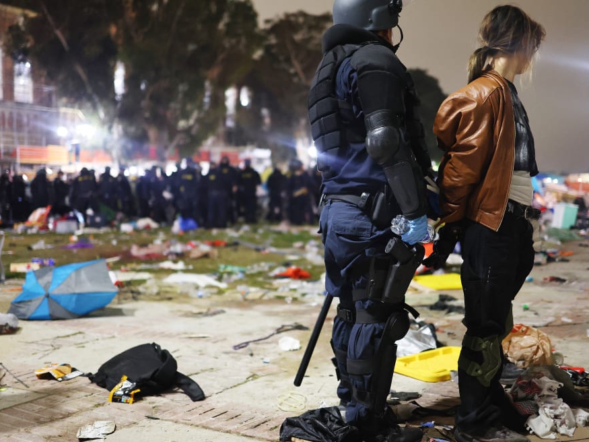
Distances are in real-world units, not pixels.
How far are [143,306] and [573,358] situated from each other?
14.6 feet

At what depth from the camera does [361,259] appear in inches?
111

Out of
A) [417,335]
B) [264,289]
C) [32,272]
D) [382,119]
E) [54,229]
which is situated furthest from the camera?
[54,229]

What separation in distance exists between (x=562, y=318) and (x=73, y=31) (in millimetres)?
27839

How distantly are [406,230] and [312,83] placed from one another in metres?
0.92

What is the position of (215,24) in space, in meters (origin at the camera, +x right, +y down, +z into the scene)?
(-4.34, -10.75, 34.92)

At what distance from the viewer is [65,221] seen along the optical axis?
16.1 m

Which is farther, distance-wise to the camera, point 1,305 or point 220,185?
point 220,185

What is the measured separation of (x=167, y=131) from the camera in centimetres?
3393

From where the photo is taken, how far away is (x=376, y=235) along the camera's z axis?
279 centimetres

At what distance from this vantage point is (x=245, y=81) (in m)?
44.4

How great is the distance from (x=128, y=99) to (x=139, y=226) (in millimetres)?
16072

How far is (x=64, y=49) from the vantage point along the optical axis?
28072 millimetres

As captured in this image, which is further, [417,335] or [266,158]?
[266,158]

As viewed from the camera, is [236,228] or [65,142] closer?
[236,228]

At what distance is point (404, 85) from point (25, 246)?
38.3 feet

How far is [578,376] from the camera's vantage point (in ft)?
12.1

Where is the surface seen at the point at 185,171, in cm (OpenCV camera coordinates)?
(-313, -142, 1835)

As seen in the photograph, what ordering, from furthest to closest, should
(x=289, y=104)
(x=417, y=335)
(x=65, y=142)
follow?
1. (x=289, y=104)
2. (x=65, y=142)
3. (x=417, y=335)

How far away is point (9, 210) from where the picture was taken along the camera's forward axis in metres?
18.8

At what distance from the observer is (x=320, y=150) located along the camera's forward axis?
2.97 meters

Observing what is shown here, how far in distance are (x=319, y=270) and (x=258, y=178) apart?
10.1 meters

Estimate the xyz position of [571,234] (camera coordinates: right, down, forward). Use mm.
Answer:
(5459, 272, 12377)
